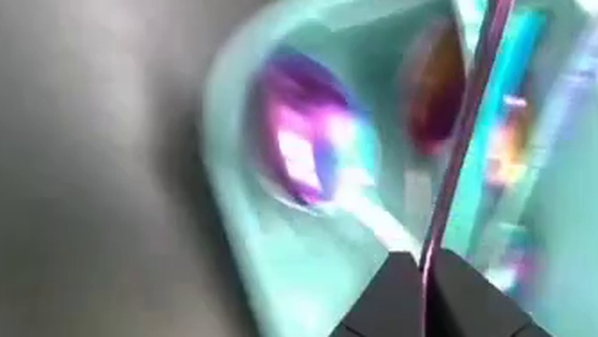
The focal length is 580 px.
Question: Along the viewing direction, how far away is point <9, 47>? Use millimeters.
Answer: Roughly 218 mm.

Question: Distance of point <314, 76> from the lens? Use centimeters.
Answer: Roughly 19.3 cm.

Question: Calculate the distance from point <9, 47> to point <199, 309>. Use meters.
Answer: Roughly 0.119 m.

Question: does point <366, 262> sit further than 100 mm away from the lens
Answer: Yes.

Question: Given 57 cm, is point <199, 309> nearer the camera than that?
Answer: Yes.

